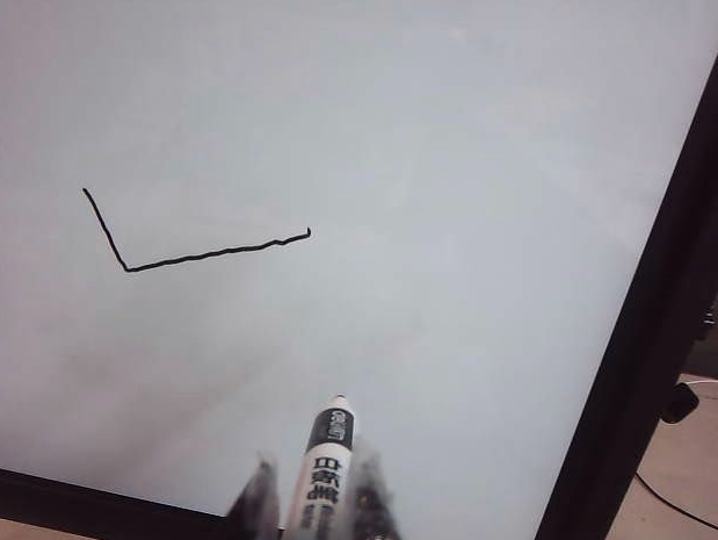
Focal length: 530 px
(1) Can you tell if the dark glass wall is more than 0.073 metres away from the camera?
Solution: not in this picture
